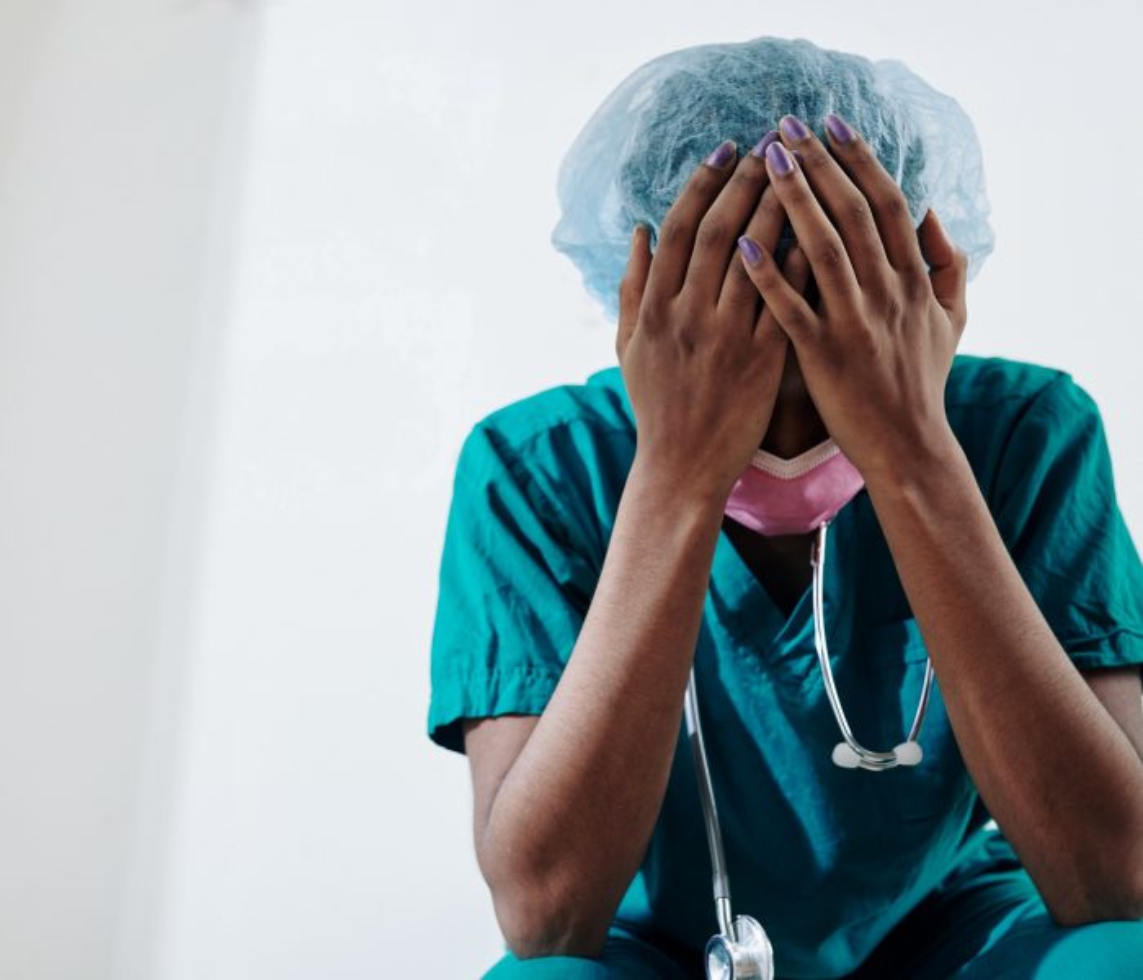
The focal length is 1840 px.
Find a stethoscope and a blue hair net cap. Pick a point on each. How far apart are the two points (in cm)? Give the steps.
Stethoscope: at (848, 753), depth ~ 101.8 cm
Blue hair net cap: at (742, 113), depth ~ 101.9 cm
Difference across the image ~ 36.0 cm
Depth difference = 101.9 - 101.8 = 0.1 cm
Straight-line distance = sqrt(difference across the image**2 + depth difference**2) = sqrt(36.0**2 + 0.1**2) = 36.0 cm
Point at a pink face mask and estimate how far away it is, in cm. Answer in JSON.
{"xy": [794, 490], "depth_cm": 105.3}
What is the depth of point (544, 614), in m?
1.085
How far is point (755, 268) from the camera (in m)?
0.988
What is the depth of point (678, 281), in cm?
102.0
